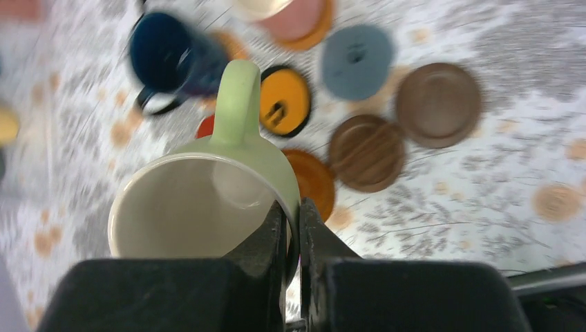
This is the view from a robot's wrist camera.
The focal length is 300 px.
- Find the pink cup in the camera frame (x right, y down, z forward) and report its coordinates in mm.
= (-6, -140, 274)
